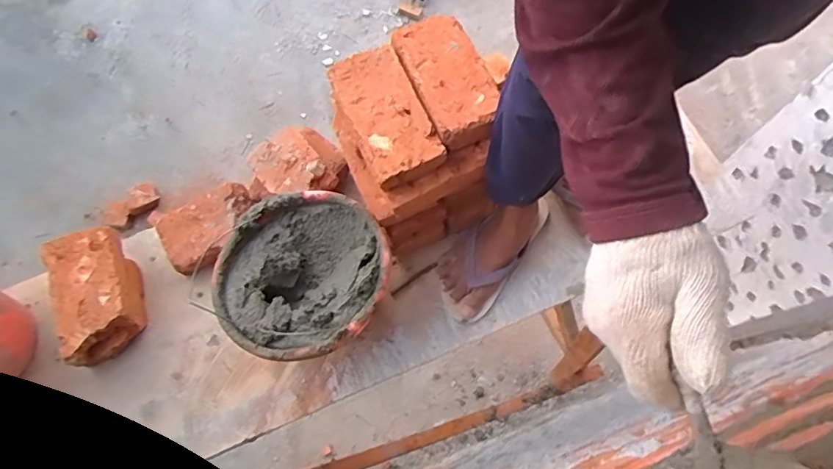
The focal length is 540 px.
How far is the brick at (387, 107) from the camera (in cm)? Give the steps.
Edges: (351, 55), (416, 178)
True size ~ 19.2 cm
Size in the image = sqrt((416 - 351)**2 + (178 - 55)**2) = 139 px
Distance = focal length * true size / size in the image = 540 * 19.2 / 139 = 74.6 cm
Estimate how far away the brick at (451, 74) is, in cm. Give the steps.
Edges: (421, 21), (483, 140)
True size ~ 18.8 cm
Size in the image = sqrt((483 - 421)**2 + (140 - 21)**2) = 134 px
Distance = focal length * true size / size in the image = 540 * 18.8 / 134 = 75.8 cm
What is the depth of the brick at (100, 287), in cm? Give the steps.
Edges: (85, 229), (109, 358)
True size ~ 20.6 cm
Size in the image = sqrt((109 - 85)**2 + (358 - 229)**2) = 131 px
Distance = focal length * true size / size in the image = 540 * 20.6 / 131 = 84.9 cm
